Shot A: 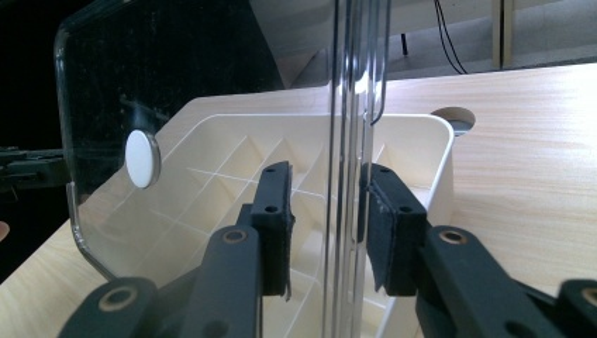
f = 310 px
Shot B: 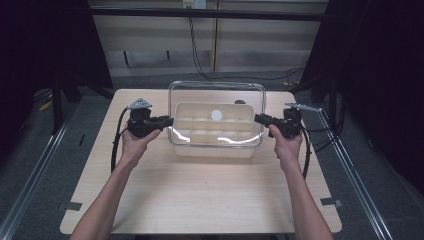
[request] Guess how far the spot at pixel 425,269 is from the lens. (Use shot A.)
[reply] 7 cm
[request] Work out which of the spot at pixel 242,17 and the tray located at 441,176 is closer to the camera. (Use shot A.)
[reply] the spot at pixel 242,17
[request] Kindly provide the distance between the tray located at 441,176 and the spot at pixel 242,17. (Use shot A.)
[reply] 14 cm
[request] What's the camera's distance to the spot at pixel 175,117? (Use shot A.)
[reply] 20 cm
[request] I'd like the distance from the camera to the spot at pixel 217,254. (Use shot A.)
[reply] 6 cm
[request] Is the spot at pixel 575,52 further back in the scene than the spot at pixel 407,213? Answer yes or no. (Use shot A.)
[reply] yes
